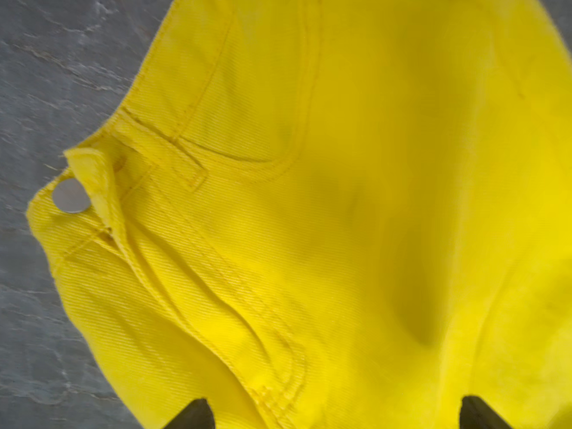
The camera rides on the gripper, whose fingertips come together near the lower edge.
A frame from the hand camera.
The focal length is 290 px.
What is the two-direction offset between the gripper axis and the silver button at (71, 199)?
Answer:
0.124 m to the left, then 0.047 m up
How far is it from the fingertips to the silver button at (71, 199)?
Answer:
Approx. 0.151 m
